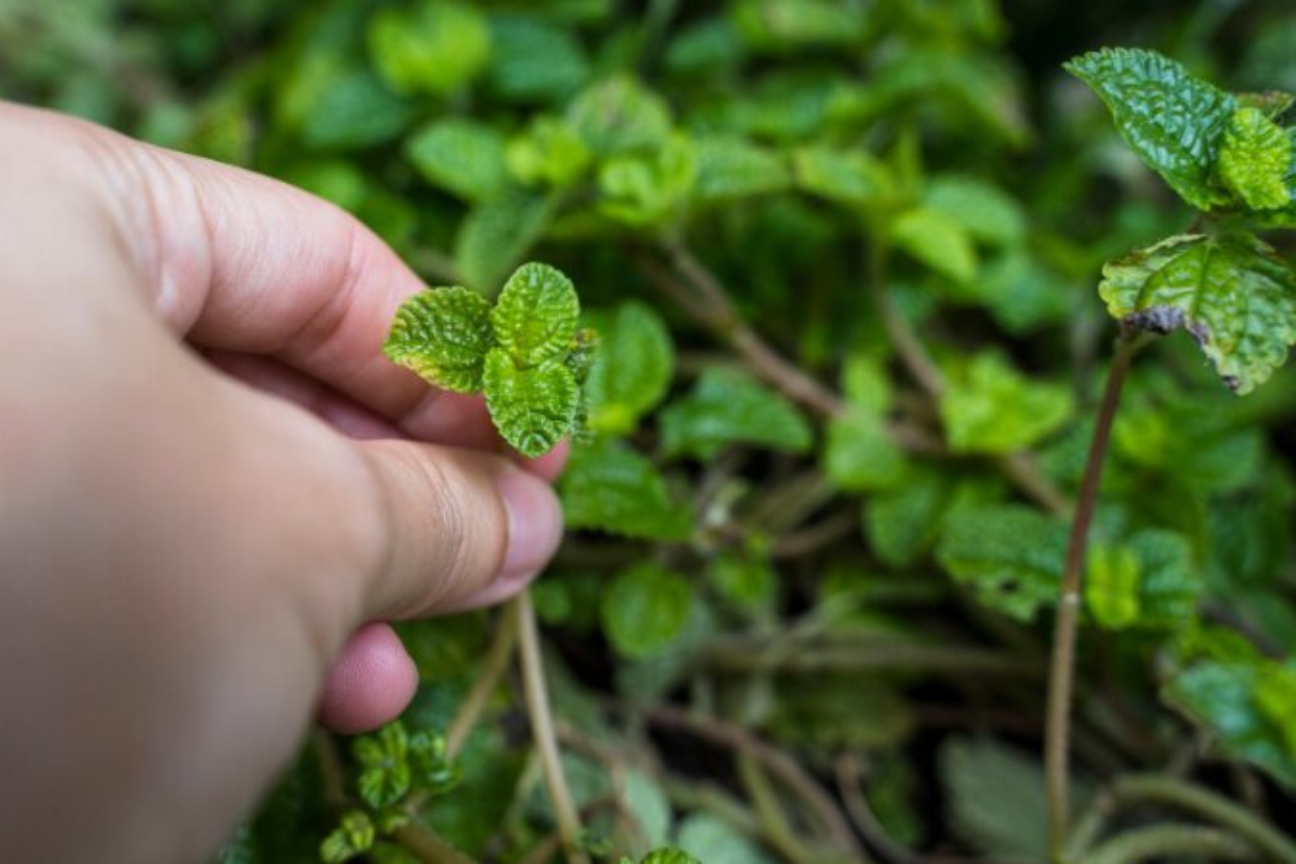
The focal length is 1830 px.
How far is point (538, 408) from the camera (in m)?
0.28
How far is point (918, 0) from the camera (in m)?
0.42
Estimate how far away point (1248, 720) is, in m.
0.32
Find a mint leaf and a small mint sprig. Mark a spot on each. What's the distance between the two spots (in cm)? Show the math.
Mint leaf: pixel (1162, 116), depth ≈ 28.0 cm
Small mint sprig: pixel (504, 352), depth ≈ 29.1 cm
Offset in the image plane ≈ 10.7 cm
Depth offset = 29.1 - 28.0 = 1.1 cm
Straight-line distance = sqrt(offset in the image plane^2 + depth offset^2) = sqrt(10.7^2 + 1.1^2) = 10.8 cm
